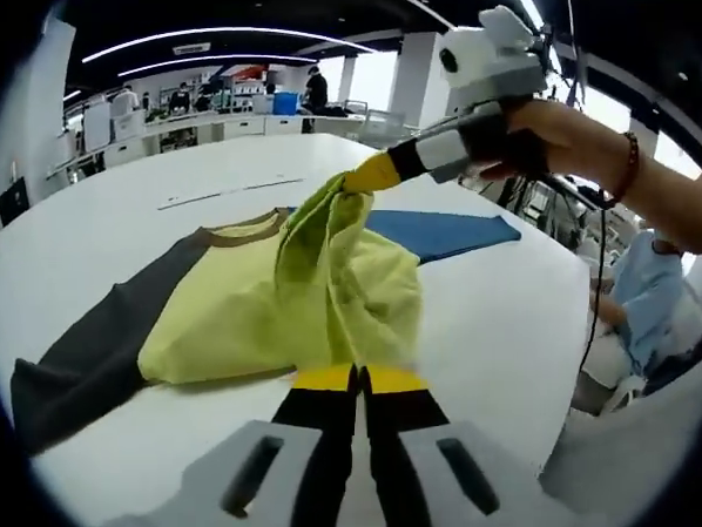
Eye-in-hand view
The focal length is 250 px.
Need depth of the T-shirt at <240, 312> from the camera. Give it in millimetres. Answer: Roughly 170 mm from the viewpoint.
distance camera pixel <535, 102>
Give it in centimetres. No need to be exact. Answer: It's about 10 cm away.
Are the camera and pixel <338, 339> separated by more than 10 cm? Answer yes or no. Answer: Yes.
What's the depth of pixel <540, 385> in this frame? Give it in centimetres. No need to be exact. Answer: The camera is 17 cm from pixel <540, 385>.
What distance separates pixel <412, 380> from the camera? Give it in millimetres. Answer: It's 98 mm away.
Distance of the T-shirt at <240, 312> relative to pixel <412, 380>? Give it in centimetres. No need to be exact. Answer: 13 cm or so.
